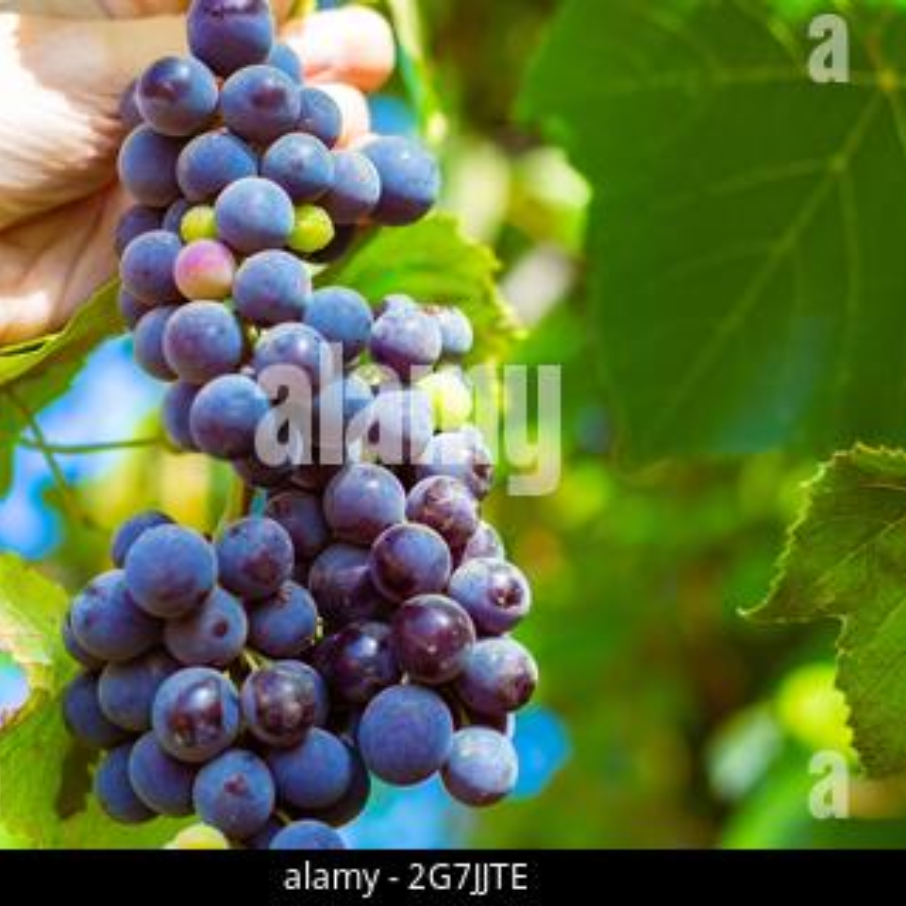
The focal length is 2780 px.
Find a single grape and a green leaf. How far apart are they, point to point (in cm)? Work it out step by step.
Single grape: pixel (406, 734), depth ~ 44.3 cm
Green leaf: pixel (38, 723), depth ~ 48.4 cm
Offset across the image ~ 6.4 cm
Depth offset = 48.4 - 44.3 = 4.1 cm
Distance = sqrt(offset across the image**2 + depth offset**2) = sqrt(6.4**2 + 4.1**2) = 7.6 cm
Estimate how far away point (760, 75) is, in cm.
62.0
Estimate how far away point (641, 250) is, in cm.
62.9
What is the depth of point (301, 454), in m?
0.462
